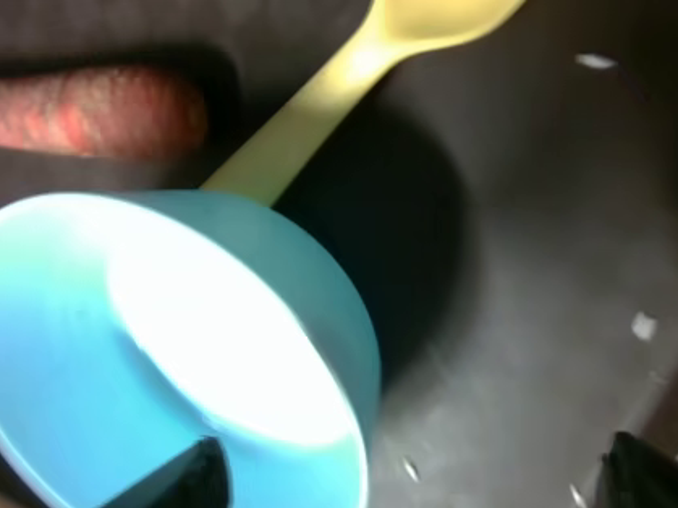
Which half of the photo would you search to find the light blue cup, right or left? -> Left
Mirror this picture across its horizontal midline: is the light blue cup now right or left of centre? -> Left
Scanning the photo from its right edge to its left, does the centre come after or before the orange carrot? -> Before
To push the orange carrot off the farther of the photo's left and right edges, which side of it do I poke, right or left? -> Left
